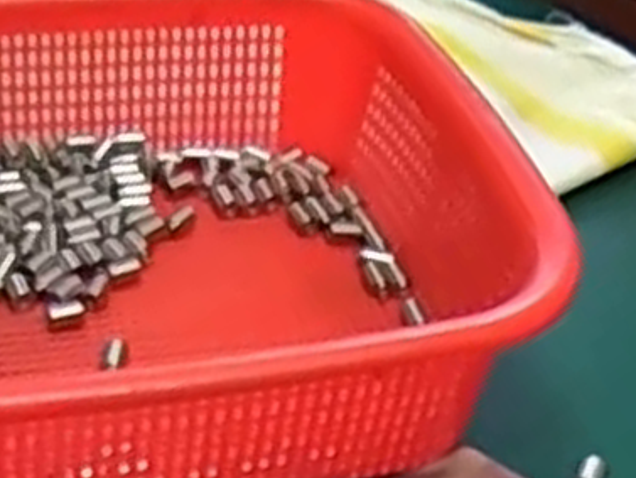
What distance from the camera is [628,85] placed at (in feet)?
1.898

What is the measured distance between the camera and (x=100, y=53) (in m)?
0.486

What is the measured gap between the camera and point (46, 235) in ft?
1.467

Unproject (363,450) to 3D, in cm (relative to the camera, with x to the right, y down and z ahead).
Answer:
(1.2, 5.8, 37.4)

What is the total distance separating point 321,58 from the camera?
0.491 m

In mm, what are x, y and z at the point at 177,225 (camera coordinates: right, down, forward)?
(-50, -5, 469)

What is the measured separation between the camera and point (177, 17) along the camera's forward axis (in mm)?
489

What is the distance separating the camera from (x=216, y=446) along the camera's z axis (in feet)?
1.153

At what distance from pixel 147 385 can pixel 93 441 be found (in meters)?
0.031

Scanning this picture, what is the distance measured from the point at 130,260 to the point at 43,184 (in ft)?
0.169

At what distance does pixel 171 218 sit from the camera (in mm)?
472

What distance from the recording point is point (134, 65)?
49.2 centimetres

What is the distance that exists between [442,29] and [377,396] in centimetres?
29.5

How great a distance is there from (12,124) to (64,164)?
2.7 cm

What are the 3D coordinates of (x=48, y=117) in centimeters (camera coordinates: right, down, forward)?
(-10.2, -4.6, 49.4)

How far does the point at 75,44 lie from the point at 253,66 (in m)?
0.069

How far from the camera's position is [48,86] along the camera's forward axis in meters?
0.487
